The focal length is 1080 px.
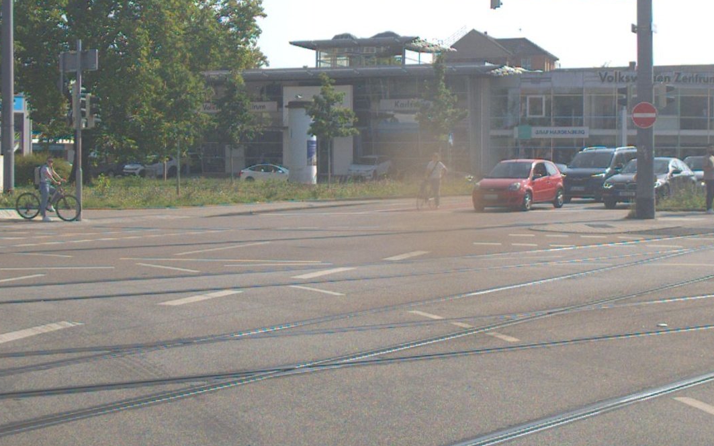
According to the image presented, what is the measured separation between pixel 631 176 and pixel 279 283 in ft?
51.7

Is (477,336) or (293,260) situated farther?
(293,260)

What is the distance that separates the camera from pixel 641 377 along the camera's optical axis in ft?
25.0

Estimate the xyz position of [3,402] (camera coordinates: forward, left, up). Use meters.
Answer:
(6.88, 2.24, -1.09)

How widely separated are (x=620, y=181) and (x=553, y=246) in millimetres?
15398

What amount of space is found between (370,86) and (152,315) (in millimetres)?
68368

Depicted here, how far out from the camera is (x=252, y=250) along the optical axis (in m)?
17.0

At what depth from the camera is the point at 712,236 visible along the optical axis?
67.8ft

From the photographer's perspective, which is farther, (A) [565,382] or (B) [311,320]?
(B) [311,320]

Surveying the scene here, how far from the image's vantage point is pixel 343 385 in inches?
287

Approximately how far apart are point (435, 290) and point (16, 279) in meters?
5.19

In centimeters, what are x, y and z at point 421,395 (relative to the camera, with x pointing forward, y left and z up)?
(699, -41, -104)

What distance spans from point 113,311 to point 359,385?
3.88 metres

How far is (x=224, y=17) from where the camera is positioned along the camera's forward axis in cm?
5478

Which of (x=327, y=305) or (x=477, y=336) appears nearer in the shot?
(x=477, y=336)

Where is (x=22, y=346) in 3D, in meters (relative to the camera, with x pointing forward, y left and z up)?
(8.65, 2.68, -0.94)

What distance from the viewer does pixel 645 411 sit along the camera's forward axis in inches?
258

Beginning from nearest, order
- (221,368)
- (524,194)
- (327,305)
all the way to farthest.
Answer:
(221,368)
(327,305)
(524,194)

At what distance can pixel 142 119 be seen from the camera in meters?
55.3

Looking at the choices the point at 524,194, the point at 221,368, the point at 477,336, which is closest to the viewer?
the point at 221,368

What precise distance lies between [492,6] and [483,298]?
18.6 metres

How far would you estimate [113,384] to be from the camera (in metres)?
7.20

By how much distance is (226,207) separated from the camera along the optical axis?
108 feet
